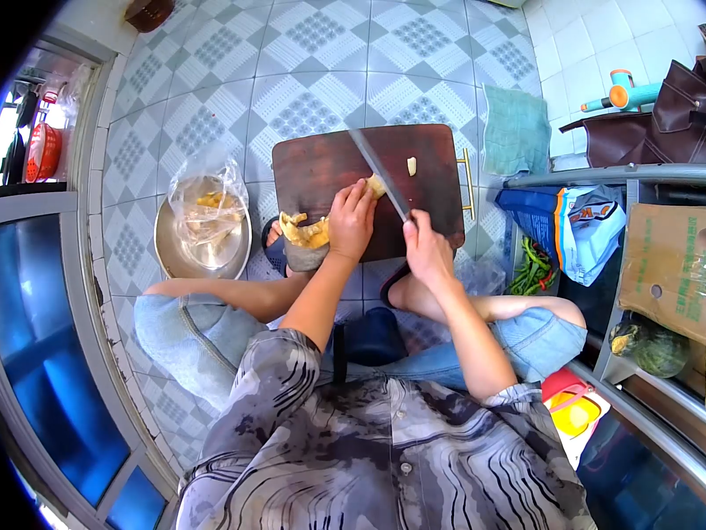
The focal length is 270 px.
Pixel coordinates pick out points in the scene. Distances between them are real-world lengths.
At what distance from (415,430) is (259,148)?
2.235 ft

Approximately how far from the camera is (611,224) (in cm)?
33.6

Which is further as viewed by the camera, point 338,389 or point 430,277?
point 430,277

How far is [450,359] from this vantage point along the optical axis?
44.9cm

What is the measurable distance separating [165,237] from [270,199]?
31.3 cm

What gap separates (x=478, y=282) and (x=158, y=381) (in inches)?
45.81

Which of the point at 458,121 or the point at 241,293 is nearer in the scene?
the point at 241,293

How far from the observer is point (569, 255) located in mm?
409

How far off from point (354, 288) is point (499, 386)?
1.435 ft

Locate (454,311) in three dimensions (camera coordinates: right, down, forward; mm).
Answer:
(150, 69, 381)

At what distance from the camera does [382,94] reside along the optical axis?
1.968 feet

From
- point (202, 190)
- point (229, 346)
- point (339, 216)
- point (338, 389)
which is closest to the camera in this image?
point (229, 346)

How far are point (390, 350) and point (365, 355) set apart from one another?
6.9 cm

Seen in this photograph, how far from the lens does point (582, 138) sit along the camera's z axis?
48.5 centimetres

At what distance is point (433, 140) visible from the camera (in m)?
0.473

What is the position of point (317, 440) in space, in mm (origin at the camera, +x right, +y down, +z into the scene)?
(-45, 191, 253)

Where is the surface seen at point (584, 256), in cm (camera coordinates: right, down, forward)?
(46.0, -2.1, 39.8)

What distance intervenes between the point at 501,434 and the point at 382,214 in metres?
0.413

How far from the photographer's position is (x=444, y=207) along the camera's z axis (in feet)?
1.633

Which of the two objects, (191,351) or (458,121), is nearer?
(191,351)

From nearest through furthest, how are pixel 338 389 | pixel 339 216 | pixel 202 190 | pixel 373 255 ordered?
pixel 338 389
pixel 339 216
pixel 373 255
pixel 202 190

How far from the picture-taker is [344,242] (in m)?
0.451

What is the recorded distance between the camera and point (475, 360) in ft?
1.153
